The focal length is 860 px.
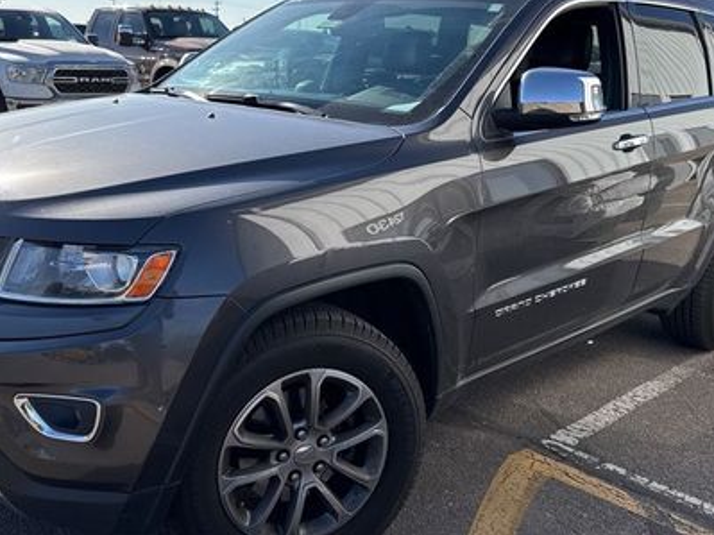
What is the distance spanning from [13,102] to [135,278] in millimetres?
9474

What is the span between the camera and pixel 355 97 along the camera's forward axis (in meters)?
3.14

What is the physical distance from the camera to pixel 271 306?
2.27 meters

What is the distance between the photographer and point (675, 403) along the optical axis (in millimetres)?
4125

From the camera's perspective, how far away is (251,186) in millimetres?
2316

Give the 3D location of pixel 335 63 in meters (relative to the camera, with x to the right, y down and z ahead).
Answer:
(-0.09, -0.81, 3.44)

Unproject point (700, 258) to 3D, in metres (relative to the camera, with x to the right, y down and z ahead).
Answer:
(1.70, -0.05, 4.44)

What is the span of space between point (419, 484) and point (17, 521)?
4.69ft

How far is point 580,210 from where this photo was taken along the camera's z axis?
133 inches

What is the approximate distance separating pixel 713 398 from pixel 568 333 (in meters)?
1.11

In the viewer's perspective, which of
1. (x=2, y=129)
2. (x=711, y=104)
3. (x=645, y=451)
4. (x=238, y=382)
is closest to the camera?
(x=238, y=382)

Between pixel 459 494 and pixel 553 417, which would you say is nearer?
pixel 459 494

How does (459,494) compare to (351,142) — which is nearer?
(351,142)

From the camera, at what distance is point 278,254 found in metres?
2.28

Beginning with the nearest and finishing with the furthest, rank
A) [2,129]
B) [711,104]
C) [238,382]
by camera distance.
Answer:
[238,382], [2,129], [711,104]

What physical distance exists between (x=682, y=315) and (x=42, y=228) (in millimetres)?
3615

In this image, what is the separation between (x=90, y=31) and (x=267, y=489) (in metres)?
14.7

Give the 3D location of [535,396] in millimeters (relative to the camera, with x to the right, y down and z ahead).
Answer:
(820, 594, 4086)

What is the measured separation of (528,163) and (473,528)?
1274 millimetres

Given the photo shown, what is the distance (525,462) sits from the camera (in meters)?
3.46

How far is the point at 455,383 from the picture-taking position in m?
3.02

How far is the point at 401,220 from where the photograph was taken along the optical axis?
2612mm

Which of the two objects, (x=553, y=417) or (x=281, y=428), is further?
(x=553, y=417)
